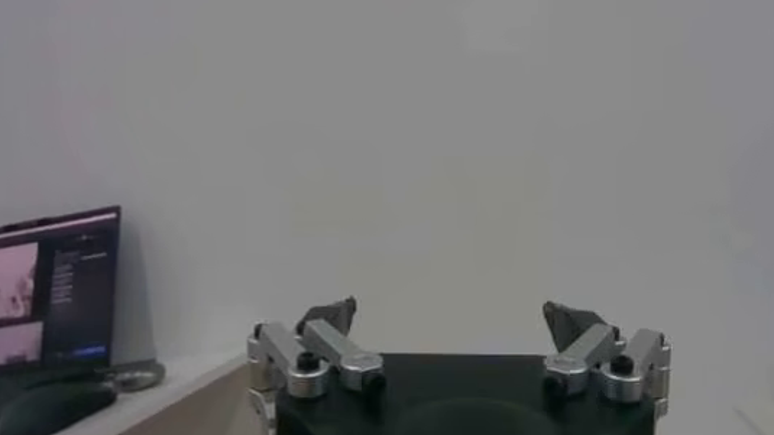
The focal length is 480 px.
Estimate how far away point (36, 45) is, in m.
0.809
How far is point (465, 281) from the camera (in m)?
0.655
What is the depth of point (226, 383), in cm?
72.9
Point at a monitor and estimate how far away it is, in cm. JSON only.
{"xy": [39, 286], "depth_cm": 75.6}
